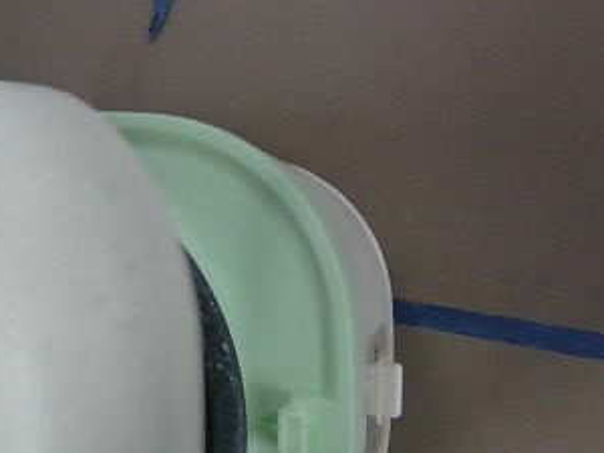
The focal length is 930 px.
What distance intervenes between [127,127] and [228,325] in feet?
0.178

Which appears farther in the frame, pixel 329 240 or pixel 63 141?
pixel 329 240

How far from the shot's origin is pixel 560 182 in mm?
371

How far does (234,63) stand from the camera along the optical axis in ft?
1.307

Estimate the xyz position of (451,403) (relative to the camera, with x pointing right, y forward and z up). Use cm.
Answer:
(5.9, 38.0, -7.1)

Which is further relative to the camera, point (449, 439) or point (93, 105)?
point (93, 105)

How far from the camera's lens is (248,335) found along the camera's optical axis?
0.224 metres

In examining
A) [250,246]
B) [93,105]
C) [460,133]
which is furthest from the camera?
[93,105]

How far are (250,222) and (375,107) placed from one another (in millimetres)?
176

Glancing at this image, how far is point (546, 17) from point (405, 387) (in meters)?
0.155

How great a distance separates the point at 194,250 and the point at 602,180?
0.202 m

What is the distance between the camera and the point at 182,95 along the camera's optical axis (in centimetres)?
40.4

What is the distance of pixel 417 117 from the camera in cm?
38.2

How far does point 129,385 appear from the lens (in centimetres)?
17.0

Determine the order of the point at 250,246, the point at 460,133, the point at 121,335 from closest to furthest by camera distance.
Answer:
the point at 121,335
the point at 250,246
the point at 460,133

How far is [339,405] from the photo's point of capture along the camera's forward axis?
0.226m

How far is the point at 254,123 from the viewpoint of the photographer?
0.396m

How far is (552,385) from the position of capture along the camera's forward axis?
372mm

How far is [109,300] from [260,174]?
65 mm

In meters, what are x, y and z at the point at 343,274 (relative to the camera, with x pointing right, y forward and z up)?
(0.010, 0.230, -0.012)

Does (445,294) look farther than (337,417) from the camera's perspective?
Yes

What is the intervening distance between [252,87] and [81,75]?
0.264ft

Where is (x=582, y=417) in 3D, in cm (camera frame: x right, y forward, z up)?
(10.7, 37.0, -7.3)
